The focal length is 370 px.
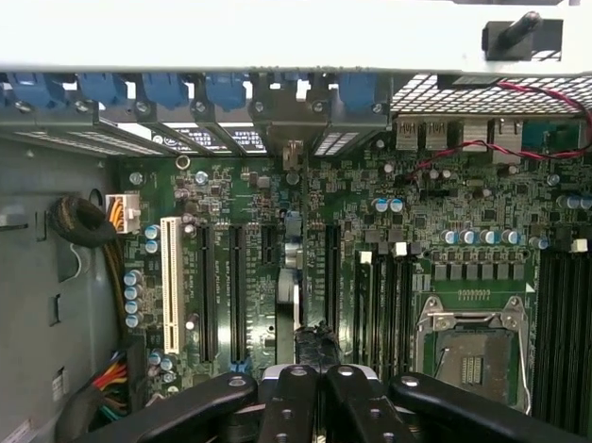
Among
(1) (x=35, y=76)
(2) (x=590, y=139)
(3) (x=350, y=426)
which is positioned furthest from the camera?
(2) (x=590, y=139)

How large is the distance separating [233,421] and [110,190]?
0.631 feet

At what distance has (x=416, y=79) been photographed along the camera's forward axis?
0.14 meters

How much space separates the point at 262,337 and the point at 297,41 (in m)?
0.20

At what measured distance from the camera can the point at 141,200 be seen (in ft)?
0.78

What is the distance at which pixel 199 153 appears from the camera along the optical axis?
0.23 meters

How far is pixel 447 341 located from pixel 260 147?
0.18 metres

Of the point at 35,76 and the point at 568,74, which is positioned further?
the point at 35,76

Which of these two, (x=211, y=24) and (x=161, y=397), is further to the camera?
(x=161, y=397)

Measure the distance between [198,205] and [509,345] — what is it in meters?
0.23

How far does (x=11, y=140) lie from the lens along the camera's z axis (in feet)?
0.50

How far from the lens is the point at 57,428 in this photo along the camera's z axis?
0.18 metres

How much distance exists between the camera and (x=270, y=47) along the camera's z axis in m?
0.09

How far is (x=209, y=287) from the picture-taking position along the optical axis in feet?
0.78

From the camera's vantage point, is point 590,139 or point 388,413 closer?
point 388,413

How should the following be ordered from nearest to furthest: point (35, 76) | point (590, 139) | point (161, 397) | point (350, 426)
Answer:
point (350, 426) → point (35, 76) → point (590, 139) → point (161, 397)

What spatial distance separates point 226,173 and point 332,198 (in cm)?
7.0

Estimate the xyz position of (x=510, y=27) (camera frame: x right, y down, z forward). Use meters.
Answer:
(0.050, -0.046, 0.087)

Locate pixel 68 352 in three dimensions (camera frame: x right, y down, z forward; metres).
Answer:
(-0.120, 0.069, 0.192)

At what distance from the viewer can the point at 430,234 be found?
0.24 metres

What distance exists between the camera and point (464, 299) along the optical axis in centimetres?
24.6

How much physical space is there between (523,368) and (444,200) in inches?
4.94

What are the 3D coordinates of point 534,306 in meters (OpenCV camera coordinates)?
(0.161, 0.058, 0.248)
